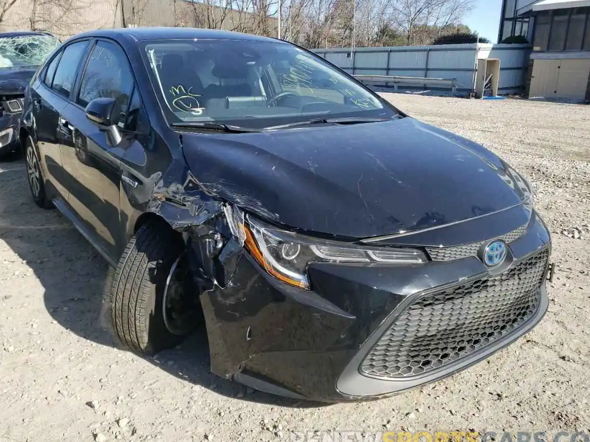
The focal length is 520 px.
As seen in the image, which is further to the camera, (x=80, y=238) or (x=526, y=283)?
(x=80, y=238)

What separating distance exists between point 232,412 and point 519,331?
4.51 feet

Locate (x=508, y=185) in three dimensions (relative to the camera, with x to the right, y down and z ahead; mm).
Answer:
(1042, -175, 2534)

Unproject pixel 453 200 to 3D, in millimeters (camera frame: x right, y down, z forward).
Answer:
(678, -89, 2215)

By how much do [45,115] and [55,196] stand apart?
2.13 feet

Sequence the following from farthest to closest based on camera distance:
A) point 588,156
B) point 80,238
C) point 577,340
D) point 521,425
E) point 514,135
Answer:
1. point 514,135
2. point 588,156
3. point 80,238
4. point 577,340
5. point 521,425

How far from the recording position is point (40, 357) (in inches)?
109

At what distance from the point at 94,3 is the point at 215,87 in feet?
99.6

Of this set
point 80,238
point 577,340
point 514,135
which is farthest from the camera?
point 514,135

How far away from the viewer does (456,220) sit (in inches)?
83.2

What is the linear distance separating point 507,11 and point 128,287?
40.6 metres

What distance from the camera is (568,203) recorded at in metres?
5.50

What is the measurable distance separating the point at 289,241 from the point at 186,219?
0.52m

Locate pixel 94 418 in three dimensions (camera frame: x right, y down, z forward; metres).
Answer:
(-0.90, 0.88, 2.33)

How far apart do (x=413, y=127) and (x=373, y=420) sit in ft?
5.49

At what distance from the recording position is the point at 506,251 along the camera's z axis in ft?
7.15

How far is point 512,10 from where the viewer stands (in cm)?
3602

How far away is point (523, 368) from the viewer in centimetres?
270

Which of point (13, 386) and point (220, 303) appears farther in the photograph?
point (13, 386)

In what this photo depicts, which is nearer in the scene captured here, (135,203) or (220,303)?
(220,303)

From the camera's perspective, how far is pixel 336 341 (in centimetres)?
194

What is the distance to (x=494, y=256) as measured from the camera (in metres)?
2.12

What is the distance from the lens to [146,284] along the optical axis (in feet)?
8.11
